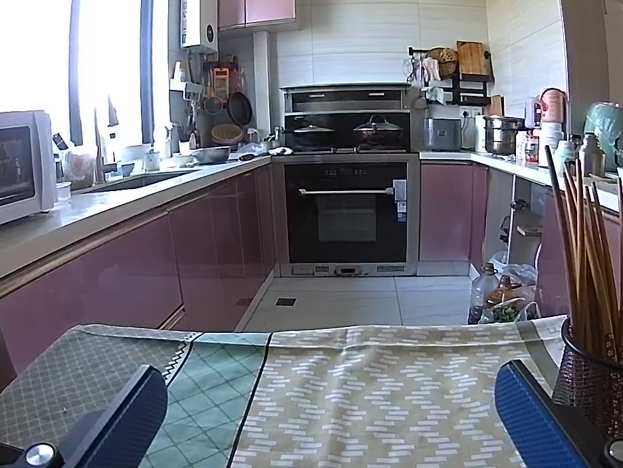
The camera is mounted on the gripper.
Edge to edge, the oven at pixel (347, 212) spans 0.88 m.
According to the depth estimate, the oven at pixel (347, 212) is 2.53 m from the camera.
